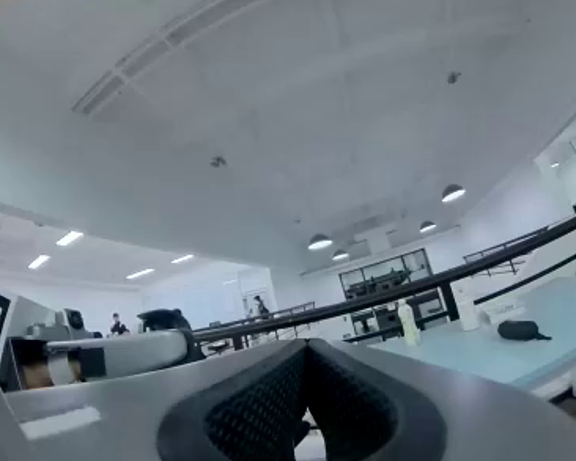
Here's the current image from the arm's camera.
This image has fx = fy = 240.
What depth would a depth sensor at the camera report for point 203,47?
2.02 m
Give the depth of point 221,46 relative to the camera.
2.06 m
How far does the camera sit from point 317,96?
2.96 m
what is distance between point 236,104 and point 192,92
0.58 m
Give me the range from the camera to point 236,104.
2.83 m
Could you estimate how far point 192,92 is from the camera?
2.48 m
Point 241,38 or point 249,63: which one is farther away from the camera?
Point 249,63
